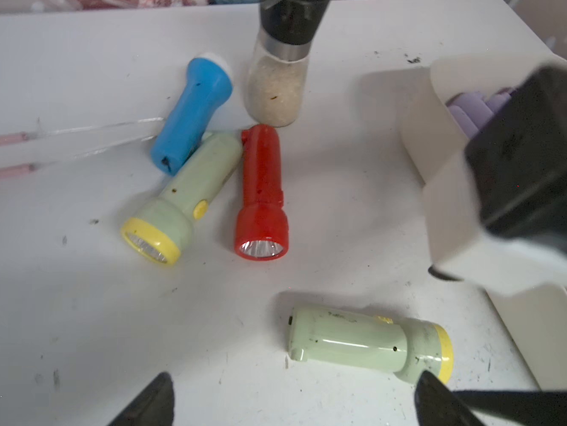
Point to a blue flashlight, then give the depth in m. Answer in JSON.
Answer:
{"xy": [194, 112], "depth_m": 0.268}

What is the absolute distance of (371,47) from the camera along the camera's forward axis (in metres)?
0.427

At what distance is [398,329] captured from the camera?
0.713 ft

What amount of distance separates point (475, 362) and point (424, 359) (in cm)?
9.1

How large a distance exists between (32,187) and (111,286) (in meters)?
0.109

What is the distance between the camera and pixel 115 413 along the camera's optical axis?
192mm

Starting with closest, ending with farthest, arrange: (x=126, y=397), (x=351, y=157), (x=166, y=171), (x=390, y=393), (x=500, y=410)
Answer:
(x=500, y=410)
(x=126, y=397)
(x=390, y=393)
(x=166, y=171)
(x=351, y=157)

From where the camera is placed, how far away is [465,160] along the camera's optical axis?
78mm

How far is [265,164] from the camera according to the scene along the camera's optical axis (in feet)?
0.851

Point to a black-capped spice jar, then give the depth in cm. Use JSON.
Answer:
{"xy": [281, 72], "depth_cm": 27.1}

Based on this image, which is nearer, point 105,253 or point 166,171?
point 105,253

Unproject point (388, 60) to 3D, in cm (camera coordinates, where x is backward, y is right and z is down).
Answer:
(-42.1, 15.5, -20.9)

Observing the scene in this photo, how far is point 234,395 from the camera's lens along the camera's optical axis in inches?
8.22

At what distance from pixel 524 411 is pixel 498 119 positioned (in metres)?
0.111

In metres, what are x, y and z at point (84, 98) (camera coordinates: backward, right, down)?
(-0.296, -0.198, -0.107)

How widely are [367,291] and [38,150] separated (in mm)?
318

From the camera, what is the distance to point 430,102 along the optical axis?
0.286 m

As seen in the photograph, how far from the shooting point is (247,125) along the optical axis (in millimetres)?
318

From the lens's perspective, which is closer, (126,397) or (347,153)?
(126,397)
